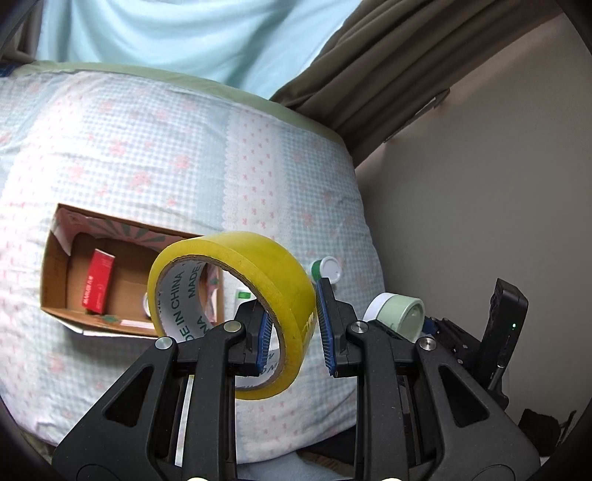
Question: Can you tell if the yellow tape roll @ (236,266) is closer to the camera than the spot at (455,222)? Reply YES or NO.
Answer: YES

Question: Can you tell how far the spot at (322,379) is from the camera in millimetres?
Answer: about 456 millimetres

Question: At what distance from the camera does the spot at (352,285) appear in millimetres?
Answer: about 628 millimetres

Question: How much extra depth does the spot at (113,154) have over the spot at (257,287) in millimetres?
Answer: about 287 millimetres

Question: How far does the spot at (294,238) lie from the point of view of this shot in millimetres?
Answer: about 580 millimetres

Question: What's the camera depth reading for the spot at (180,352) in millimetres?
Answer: about 66 millimetres

